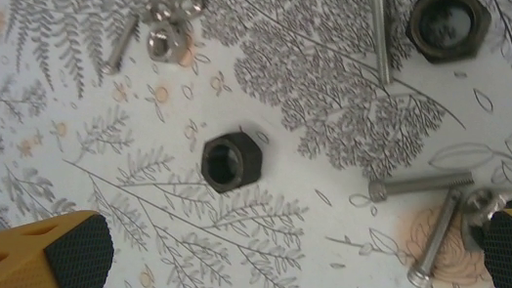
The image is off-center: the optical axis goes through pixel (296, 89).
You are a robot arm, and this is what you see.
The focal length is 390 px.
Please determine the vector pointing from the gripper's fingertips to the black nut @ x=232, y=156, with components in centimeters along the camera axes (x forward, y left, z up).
(8.0, 3.0, 0.4)

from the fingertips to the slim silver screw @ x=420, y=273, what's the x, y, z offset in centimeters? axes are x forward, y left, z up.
(3.5, -4.1, -2.8)

